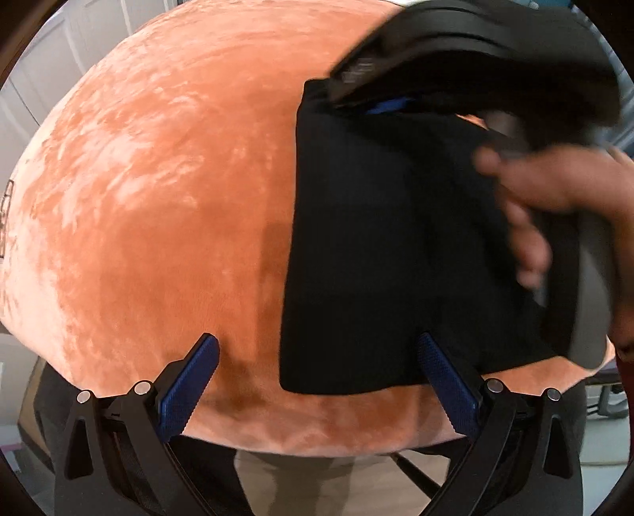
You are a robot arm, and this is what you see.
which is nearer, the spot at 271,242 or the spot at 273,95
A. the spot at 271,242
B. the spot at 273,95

A

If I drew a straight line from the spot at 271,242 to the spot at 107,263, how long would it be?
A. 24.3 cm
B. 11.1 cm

B

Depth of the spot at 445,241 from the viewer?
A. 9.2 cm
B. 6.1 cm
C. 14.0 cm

C

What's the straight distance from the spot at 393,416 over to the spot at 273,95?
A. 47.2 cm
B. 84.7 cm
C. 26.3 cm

C

